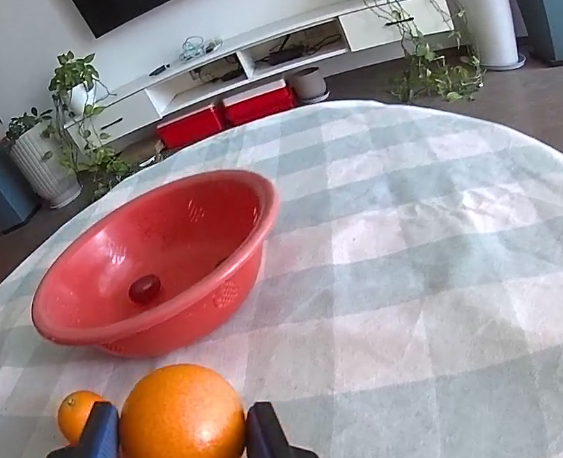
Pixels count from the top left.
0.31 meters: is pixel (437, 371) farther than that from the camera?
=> no
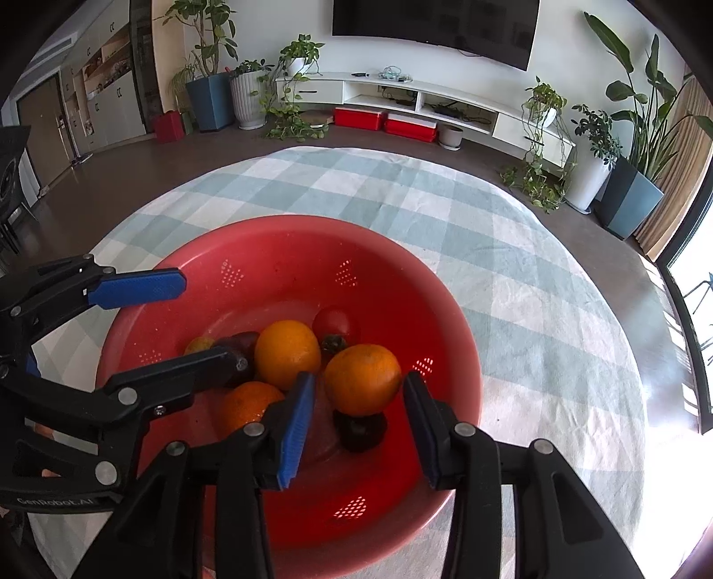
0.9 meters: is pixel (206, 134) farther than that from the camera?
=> yes
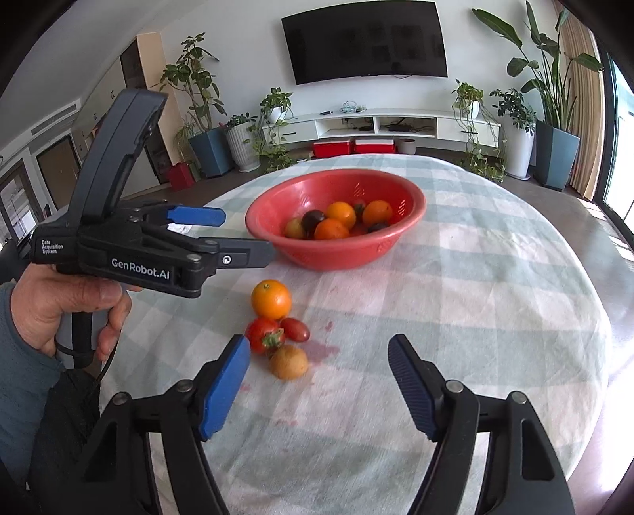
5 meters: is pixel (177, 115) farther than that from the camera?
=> no
